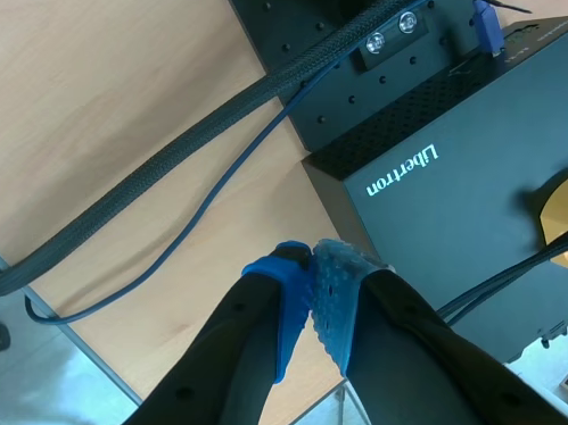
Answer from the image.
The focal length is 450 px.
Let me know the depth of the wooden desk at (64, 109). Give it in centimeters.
It's 30.3 cm away.

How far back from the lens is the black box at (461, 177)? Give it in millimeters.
Somewhere near 330 mm.

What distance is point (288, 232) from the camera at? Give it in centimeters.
It's 38.2 cm away.

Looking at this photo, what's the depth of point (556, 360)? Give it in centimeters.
177.4 cm.

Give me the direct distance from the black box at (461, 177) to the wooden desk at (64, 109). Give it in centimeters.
roughly 28.3 cm

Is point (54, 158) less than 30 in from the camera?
Yes

